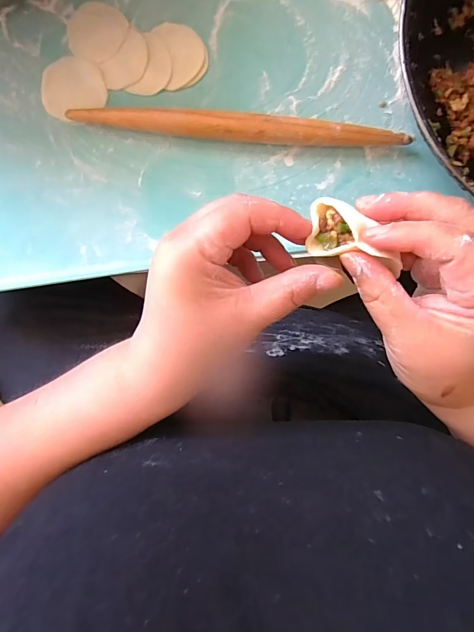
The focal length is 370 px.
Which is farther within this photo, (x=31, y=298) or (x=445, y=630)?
(x=31, y=298)

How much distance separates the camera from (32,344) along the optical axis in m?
0.471

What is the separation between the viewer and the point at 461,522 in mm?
160

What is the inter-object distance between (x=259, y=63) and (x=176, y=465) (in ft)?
1.201

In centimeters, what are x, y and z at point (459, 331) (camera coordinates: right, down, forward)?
(10.5, 0.7, 16.8)

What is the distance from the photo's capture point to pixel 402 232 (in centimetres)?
16.0

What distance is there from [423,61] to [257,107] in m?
0.166

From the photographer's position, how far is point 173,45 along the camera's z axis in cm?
34.6

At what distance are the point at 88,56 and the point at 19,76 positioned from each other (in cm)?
7.3

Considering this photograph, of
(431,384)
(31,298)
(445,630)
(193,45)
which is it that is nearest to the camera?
(445,630)

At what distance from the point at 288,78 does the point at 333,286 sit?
11.06 inches

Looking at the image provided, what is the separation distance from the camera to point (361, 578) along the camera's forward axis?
0.152m

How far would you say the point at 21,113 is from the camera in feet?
1.203

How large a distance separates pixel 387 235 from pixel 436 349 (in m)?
0.061

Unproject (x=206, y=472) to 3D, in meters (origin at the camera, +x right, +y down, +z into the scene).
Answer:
(-0.014, 0.073, 0.183)

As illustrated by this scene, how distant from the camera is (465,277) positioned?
0.153m

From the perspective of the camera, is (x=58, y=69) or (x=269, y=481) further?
(x=58, y=69)

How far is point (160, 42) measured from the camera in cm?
34.5

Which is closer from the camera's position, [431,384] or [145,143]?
[431,384]

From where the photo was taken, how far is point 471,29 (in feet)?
1.080

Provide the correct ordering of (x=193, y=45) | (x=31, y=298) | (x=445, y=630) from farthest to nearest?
(x=31, y=298) → (x=193, y=45) → (x=445, y=630)

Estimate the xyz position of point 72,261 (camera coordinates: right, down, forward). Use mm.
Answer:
(-162, -55, 375)

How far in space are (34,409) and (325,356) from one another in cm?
20.9
